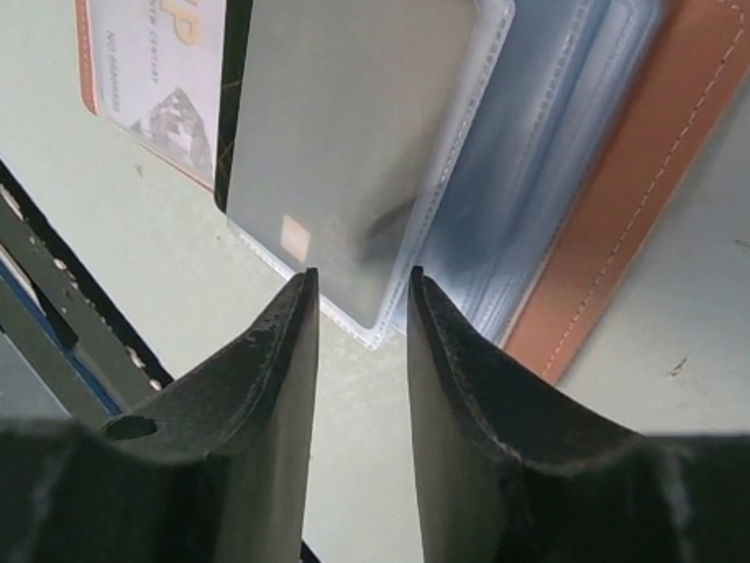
How far ahead of the fingertips is the card holder located at (x=713, y=35), measured along the gripper's pointing direction in centimetres? Use a full sentence. -> The approach-axis offset between the TCP and the card holder located at (x=713, y=35) is 0.7 cm.
Could you work out how far sideways the hand needs to shift to line up with the card holder located at (x=713, y=35) in centimetres? Use a full sentence. -> The left/right displacement of the card holder located at (x=713, y=35) relative to the tool tip is 5.4 cm right.
